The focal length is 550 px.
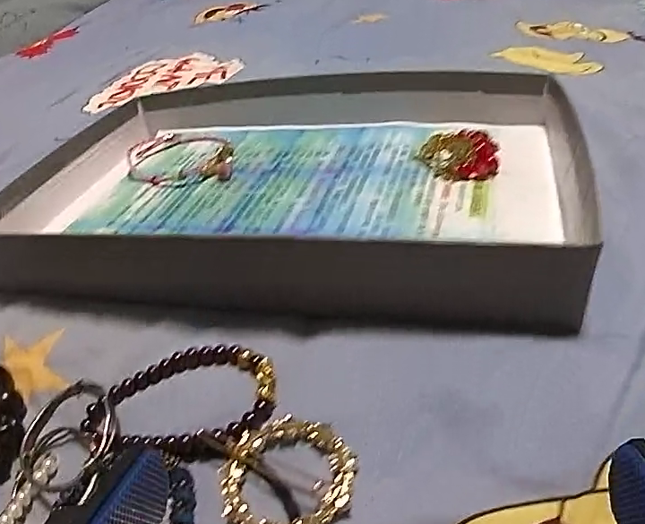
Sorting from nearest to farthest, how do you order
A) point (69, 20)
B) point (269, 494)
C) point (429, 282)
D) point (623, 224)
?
point (269, 494) < point (429, 282) < point (623, 224) < point (69, 20)

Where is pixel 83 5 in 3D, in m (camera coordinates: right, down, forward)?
(-0.491, -0.518, 0.956)

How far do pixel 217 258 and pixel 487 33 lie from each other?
0.456 meters

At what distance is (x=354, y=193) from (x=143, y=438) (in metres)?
0.160

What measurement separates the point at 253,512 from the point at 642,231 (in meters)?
0.200

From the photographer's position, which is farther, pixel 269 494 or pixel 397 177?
pixel 397 177

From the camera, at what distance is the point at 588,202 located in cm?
18.7

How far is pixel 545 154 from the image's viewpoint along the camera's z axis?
0.284m

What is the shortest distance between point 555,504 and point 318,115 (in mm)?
288

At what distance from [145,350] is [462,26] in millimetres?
506

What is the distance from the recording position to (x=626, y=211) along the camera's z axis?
0.766 feet

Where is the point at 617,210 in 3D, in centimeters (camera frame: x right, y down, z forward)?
(13.9, -2.7, 23.5)

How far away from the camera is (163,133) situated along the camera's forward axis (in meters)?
0.395

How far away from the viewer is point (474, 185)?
0.874 ft

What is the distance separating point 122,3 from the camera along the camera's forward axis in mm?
928

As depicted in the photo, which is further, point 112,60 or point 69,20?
point 69,20

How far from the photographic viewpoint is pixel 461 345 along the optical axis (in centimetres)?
17.5

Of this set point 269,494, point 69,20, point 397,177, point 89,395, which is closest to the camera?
point 269,494

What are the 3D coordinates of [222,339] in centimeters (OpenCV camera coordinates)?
(-3.8, 2.9, 20.3)

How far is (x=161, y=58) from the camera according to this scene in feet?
1.950

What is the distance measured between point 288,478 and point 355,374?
0.135 feet

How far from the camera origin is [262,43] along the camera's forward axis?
580mm
